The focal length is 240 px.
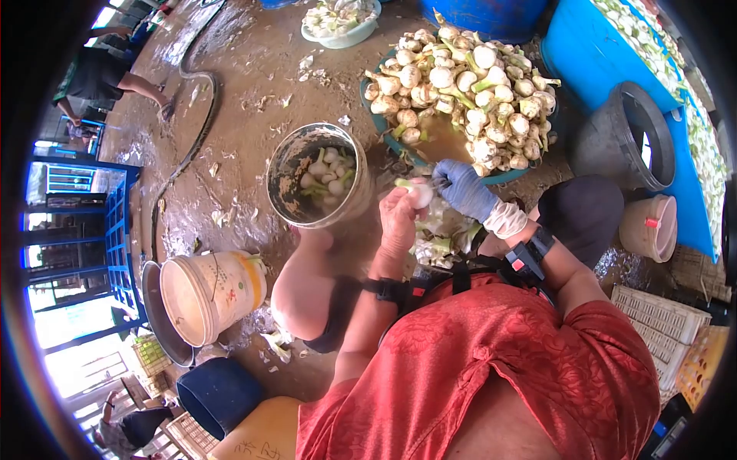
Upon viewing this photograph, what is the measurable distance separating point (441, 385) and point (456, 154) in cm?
54.6

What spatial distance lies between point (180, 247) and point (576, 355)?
1443mm

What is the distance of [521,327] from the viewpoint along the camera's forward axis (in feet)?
0.64

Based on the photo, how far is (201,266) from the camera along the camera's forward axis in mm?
523

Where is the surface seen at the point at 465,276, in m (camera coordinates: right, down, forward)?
(0.141, 0.074, 0.386)

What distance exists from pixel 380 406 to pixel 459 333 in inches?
4.50

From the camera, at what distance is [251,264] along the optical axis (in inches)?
29.85

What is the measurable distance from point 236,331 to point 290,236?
568mm

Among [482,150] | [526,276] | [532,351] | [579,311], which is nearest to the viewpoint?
[532,351]

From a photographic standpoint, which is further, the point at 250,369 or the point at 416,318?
the point at 250,369

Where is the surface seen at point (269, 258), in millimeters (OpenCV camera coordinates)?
(-435, 95, 808)

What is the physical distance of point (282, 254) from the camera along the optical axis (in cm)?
80.4

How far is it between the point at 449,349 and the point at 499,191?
1.976 ft

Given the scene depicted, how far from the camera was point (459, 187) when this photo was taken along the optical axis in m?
0.34

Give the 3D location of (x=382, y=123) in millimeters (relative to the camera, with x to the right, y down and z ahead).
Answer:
(-6, -292, 577)

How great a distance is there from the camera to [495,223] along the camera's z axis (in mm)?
330

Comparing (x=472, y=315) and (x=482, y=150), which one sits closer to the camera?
(x=472, y=315)

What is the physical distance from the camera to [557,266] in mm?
281

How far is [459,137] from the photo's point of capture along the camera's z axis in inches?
22.34

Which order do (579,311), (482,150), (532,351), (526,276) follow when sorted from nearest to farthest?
(532,351), (579,311), (526,276), (482,150)

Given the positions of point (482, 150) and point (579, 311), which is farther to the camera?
point (482, 150)

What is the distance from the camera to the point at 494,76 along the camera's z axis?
38.7cm

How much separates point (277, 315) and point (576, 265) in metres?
0.49
